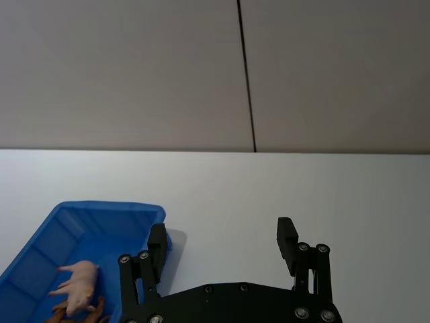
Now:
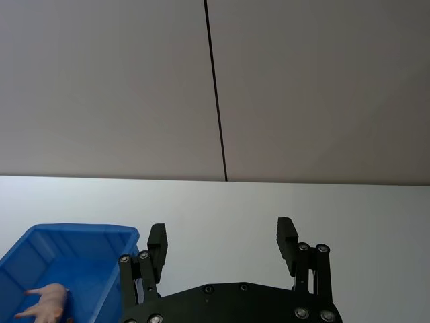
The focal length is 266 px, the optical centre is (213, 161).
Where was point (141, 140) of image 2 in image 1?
[163, 110]
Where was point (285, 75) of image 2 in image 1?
[327, 27]
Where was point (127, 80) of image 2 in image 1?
[145, 43]
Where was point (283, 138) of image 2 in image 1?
[322, 103]
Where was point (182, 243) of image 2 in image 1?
[210, 220]
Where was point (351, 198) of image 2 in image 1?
[398, 171]
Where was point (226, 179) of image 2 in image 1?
[255, 149]
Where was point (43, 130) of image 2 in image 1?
[62, 103]
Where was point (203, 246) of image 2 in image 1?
[233, 223]
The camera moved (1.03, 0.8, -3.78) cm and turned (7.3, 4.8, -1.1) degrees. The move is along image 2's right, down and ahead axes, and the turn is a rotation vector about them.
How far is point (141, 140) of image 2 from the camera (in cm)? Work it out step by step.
Match in image 1: (163, 110)
Lens distortion: small
With the camera's turn undone = (163, 110) rotated by (-7.3, -4.8, 1.1) degrees = (141, 143)
Disparity in y = 143 − 140 = 3 px, too small to triangulate
Depth ≈ 54.2 cm
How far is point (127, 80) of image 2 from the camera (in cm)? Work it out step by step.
Match in image 1: (145, 43)
Lens distortion: small
With the camera's turn undone = (145, 43) rotated by (-7.3, -4.8, 1.1) degrees = (126, 78)
Disparity in y = 78 − 80 = -2 px, too small to triangulate
Depth ≈ 47.3 cm
